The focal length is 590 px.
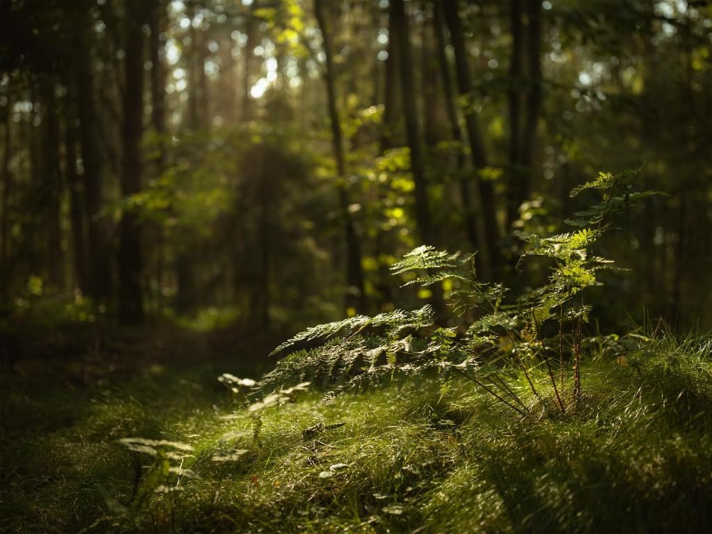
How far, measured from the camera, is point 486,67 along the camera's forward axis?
1369 cm

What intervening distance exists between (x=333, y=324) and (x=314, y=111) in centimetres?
2302

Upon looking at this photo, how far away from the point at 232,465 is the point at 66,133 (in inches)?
419

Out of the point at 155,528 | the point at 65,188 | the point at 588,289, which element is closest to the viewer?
the point at 155,528

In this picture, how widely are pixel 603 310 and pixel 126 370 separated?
5.69m

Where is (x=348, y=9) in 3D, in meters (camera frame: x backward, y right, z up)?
(-13.37, -0.17, 5.79)

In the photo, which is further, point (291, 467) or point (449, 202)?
point (449, 202)

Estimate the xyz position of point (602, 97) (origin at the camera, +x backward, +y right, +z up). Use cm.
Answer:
(-747, 309, 212)

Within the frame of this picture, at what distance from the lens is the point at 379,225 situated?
9.03m

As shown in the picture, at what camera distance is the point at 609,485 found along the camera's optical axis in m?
2.60

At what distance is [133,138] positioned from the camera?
37.5 ft

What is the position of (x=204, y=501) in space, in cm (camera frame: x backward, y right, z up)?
(-308, -78, -121)

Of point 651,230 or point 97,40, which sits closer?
point 97,40

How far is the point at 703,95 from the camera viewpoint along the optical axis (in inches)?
495

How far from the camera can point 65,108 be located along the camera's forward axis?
7924 millimetres

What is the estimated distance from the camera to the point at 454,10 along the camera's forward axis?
308 inches

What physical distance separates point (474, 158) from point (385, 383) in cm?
408

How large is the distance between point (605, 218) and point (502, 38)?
1083cm

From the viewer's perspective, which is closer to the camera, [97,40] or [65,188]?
[97,40]

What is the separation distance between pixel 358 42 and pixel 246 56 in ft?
30.7

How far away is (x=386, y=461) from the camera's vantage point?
3.29 metres

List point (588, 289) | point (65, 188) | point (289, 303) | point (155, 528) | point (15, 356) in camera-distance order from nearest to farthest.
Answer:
point (155, 528) < point (588, 289) < point (15, 356) < point (65, 188) < point (289, 303)

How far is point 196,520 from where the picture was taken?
299 cm
